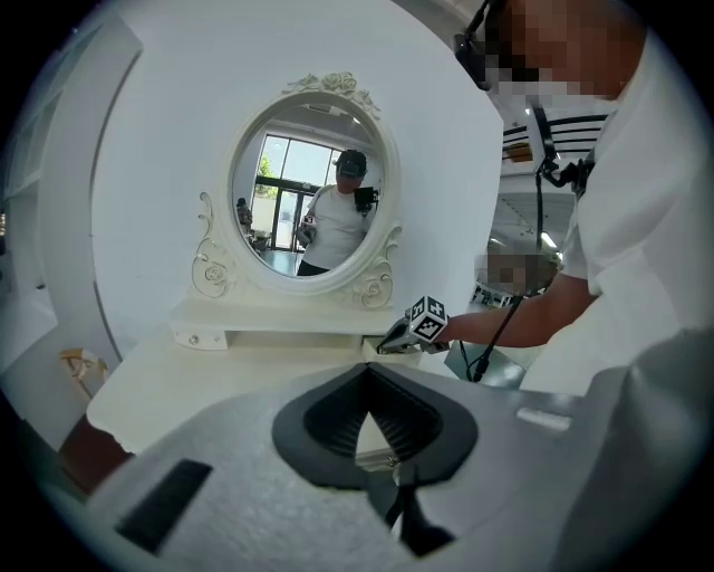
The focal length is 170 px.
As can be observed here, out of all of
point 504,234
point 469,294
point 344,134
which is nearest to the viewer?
point 344,134

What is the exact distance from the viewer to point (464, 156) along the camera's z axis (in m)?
0.576

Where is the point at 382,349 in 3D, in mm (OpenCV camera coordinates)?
(62, 183, 462)

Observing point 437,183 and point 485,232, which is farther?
point 485,232

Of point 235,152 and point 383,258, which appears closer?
point 235,152

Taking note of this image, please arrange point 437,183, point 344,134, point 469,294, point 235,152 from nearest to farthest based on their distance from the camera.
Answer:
point 235,152 < point 344,134 < point 437,183 < point 469,294

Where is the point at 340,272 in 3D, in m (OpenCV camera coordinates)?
(-0.065, -0.043, 0.552)

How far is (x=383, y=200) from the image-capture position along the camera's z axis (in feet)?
1.734

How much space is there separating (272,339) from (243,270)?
0.233 metres

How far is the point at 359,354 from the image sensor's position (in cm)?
52.0

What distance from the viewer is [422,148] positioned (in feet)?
1.648

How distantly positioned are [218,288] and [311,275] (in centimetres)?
30.0

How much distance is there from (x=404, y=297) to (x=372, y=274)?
19.9 cm

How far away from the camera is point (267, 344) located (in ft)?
1.527

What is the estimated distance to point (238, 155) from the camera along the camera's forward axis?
340mm

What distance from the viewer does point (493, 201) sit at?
28.74 inches

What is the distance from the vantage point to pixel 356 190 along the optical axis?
20.33 inches

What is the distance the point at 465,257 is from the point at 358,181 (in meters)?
0.633

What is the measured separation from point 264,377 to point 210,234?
16.48 inches

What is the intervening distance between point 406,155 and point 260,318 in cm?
71.1

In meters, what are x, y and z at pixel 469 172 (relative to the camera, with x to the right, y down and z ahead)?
(0.501, -0.520, 0.612)

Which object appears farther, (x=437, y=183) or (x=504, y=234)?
(x=504, y=234)

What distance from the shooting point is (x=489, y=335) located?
297 millimetres
